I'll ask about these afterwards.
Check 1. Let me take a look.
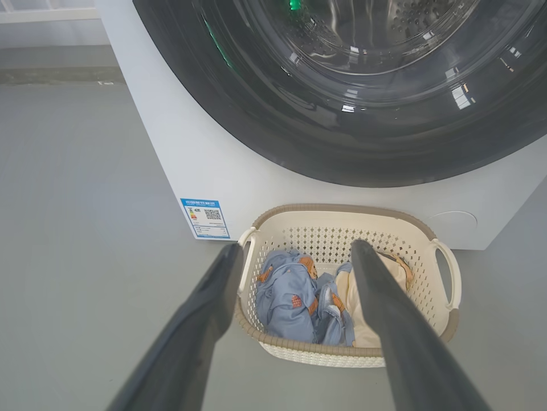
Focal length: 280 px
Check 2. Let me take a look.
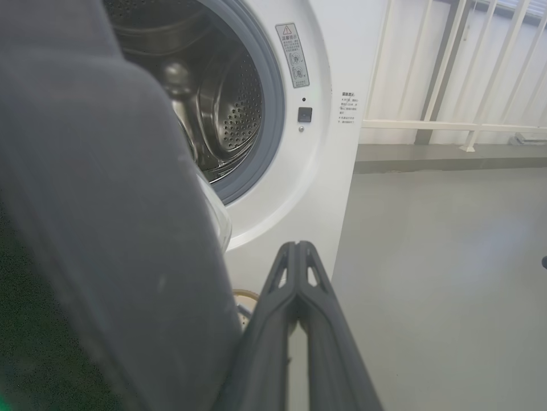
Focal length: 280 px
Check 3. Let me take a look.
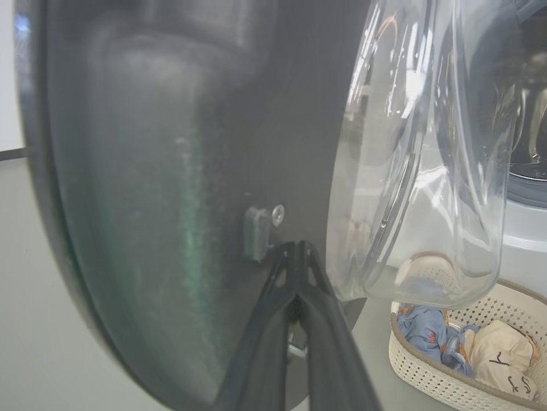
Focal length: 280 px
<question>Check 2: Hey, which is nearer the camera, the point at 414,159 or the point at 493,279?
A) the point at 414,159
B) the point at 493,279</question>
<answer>B)</answer>
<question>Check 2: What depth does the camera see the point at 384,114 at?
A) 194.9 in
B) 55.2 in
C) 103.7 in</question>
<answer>B)</answer>
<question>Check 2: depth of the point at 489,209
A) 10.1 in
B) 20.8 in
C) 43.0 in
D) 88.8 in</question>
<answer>C)</answer>
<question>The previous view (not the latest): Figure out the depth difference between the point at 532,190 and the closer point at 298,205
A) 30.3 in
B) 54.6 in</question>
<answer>A)</answer>
